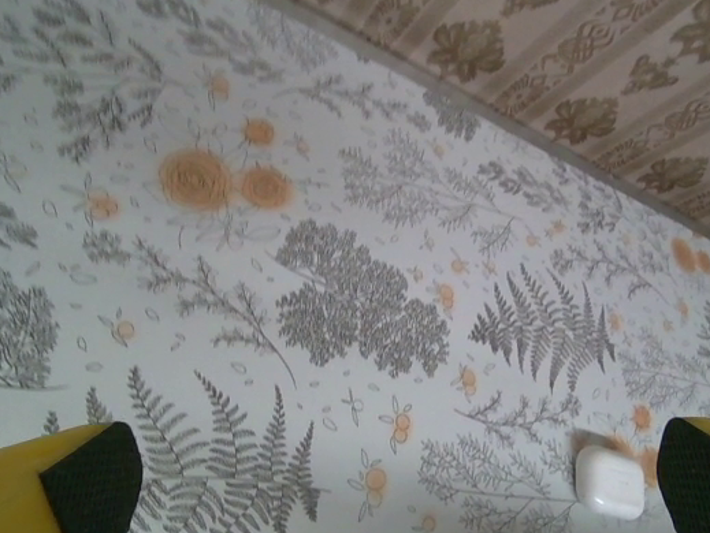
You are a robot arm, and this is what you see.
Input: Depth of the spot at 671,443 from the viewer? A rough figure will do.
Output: approximately 0.09 m
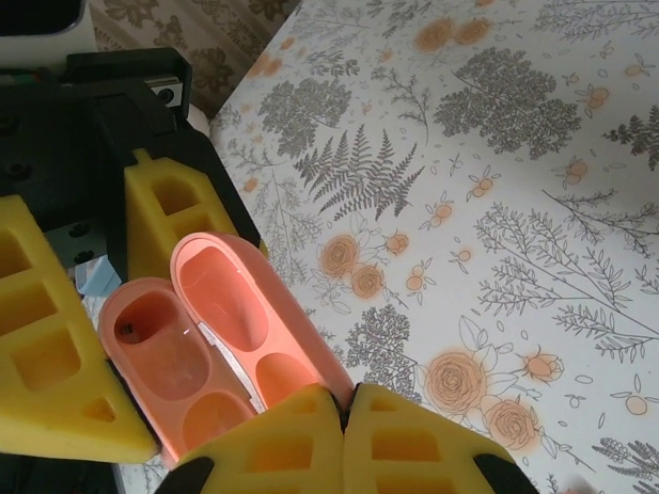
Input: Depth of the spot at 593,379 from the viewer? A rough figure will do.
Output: approximately 0.23 m
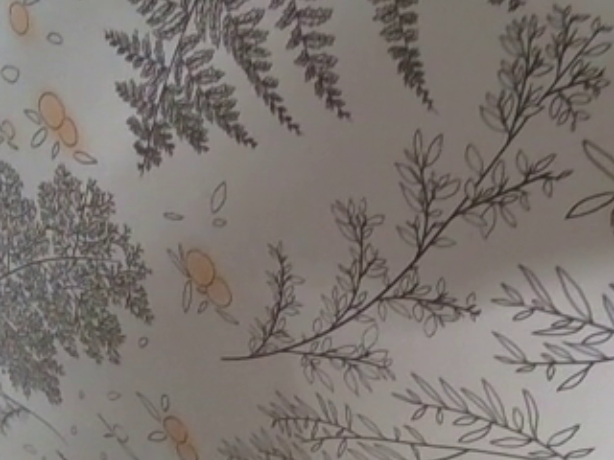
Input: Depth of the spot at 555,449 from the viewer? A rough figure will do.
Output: approximately 0.14 m
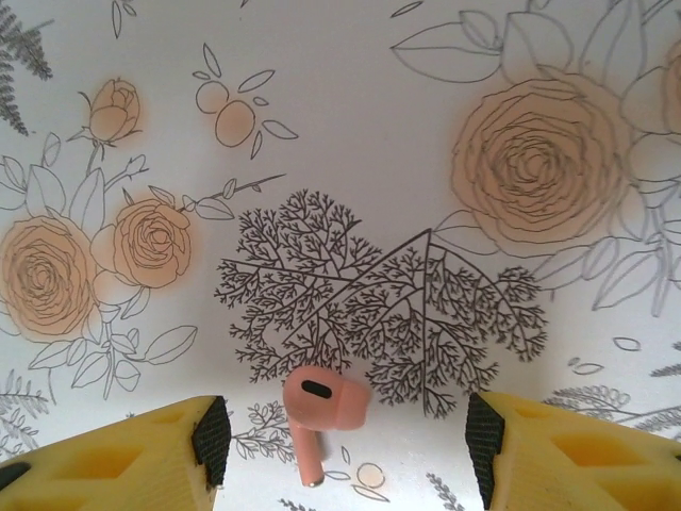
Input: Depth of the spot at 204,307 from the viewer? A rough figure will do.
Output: approximately 0.12 m
